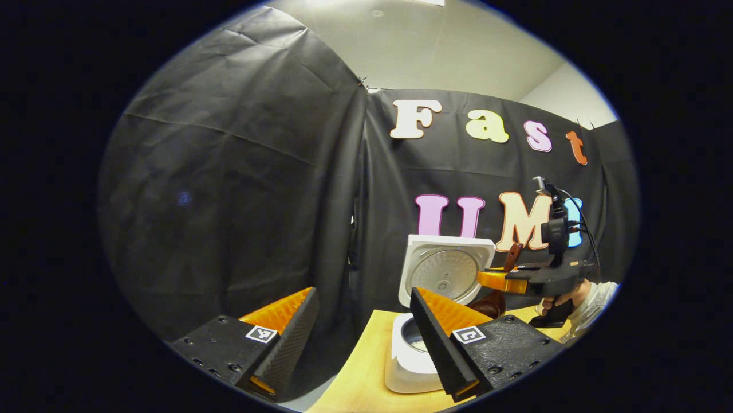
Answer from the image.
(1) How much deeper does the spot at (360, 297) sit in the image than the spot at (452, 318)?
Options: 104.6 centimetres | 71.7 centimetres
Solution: 71.7 centimetres
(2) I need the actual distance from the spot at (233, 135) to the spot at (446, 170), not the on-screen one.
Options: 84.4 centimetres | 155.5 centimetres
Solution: 84.4 centimetres
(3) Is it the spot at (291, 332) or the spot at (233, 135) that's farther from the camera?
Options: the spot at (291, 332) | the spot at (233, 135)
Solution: the spot at (233, 135)
